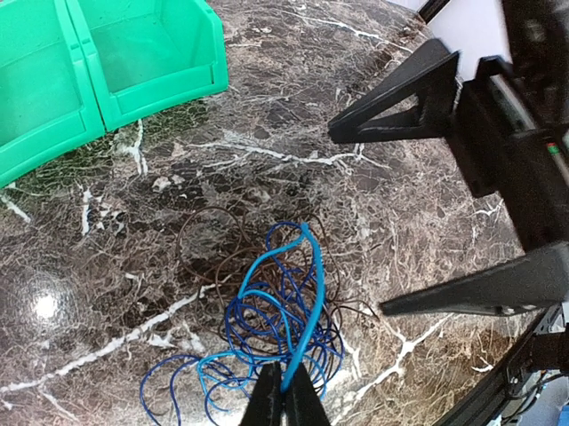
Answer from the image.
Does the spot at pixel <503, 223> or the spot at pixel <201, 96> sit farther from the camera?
Of the two, the spot at pixel <503, 223> and the spot at pixel <201, 96>, the farther is the spot at pixel <503, 223>.

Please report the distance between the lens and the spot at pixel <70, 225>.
Relative to the camera, the spot at pixel <70, 225> sits at a depth of 21.0cm.

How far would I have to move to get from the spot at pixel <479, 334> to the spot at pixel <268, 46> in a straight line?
The direct distance between the spot at pixel <479, 334> and the spot at pixel <268, 46> works out to 46.6cm.

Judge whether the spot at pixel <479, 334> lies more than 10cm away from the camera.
yes

